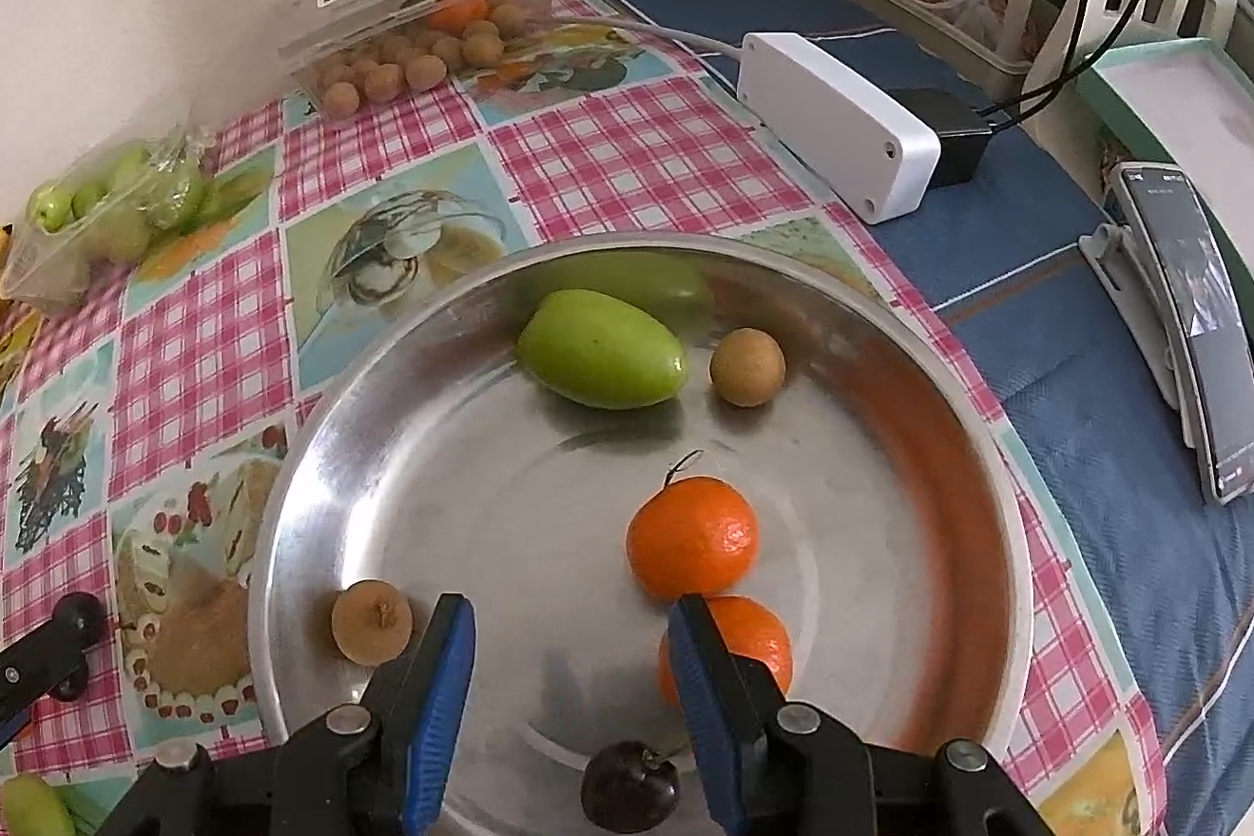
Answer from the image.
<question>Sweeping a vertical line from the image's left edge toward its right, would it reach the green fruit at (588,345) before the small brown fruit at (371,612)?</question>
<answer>no</answer>
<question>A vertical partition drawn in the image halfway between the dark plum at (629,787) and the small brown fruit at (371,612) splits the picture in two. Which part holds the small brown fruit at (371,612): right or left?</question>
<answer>left</answer>
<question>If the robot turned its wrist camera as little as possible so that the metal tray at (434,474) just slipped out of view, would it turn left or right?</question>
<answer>right</answer>
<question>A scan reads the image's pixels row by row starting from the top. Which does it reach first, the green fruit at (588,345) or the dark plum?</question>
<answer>the green fruit</answer>
